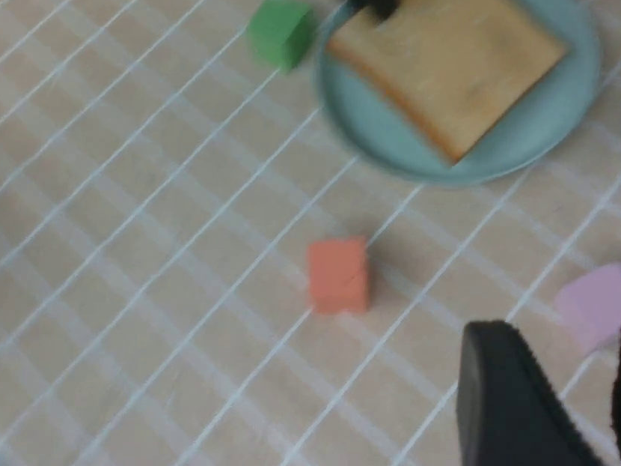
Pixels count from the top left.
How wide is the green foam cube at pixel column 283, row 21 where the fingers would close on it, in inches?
approx. 1.9 in
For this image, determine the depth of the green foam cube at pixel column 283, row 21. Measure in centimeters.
approx. 49.4 cm
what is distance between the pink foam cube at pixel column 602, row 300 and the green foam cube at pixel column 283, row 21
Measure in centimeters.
approx. 28.4 cm
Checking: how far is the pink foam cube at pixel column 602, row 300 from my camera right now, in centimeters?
approx. 37.3 cm
